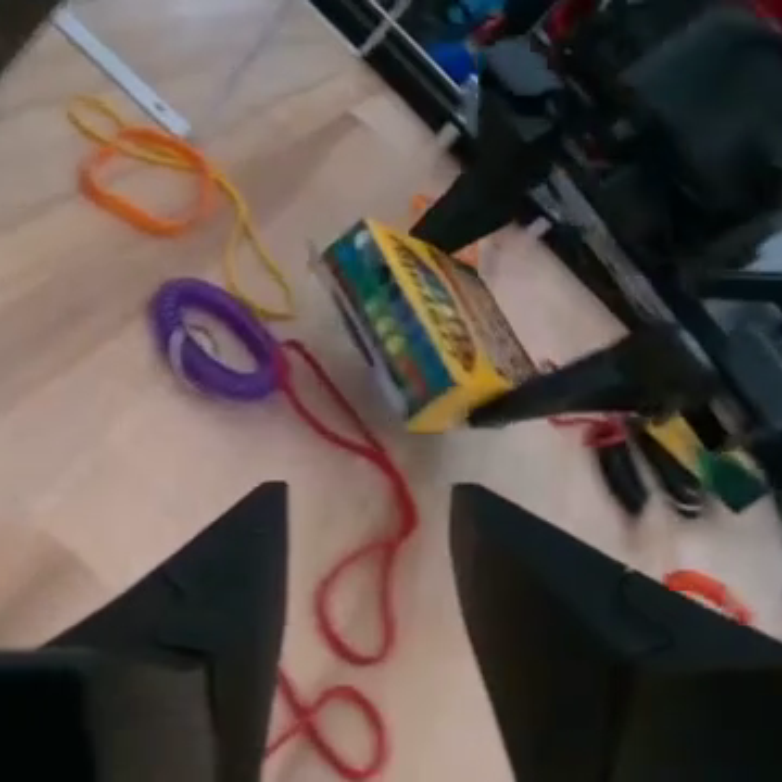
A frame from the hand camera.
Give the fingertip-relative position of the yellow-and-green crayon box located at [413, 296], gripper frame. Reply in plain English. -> 2.6 cm right, 0.4 cm up and 14.9 cm forward from the fingertips.
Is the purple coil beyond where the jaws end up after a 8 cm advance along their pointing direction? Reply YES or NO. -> YES.
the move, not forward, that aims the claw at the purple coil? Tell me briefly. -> 5.5 cm left and 0.4 cm up.
